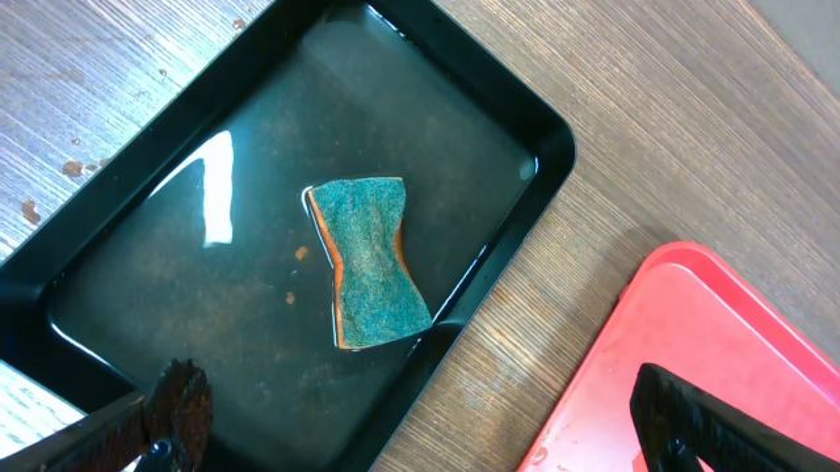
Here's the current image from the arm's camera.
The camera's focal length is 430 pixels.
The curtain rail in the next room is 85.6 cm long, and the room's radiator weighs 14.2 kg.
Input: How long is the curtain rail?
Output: The curtain rail is 85.6 cm long.
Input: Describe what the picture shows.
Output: A sponge with a teal top and orange underside lies in a wet black tray on a wood-grain surface, with part of a red tray beside it and dark gripper fingers at the bottom edge.
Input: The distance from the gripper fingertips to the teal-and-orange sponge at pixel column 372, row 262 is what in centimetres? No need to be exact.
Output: 13 cm
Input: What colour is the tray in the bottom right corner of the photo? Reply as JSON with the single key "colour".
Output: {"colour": "red"}
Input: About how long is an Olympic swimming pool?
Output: An Olympic swimming pool is 50 metres long.
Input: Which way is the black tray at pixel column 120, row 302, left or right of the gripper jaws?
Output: Left
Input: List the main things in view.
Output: Two trays, a sponge, gripper fingers, wood-grain surface
